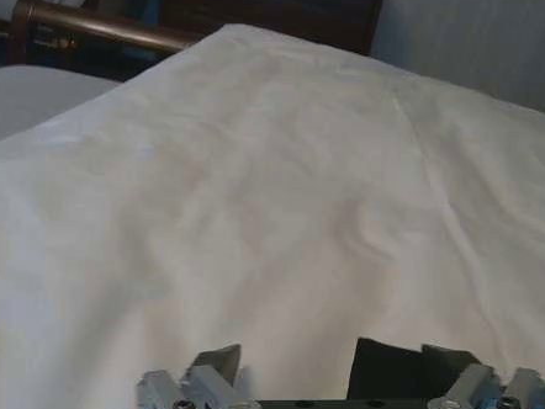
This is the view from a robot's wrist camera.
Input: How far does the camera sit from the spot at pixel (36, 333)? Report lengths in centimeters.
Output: 21.9
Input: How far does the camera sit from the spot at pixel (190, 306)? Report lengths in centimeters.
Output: 25.7
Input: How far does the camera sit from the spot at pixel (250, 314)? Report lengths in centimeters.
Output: 25.9
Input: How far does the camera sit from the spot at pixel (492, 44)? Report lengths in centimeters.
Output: 308.3
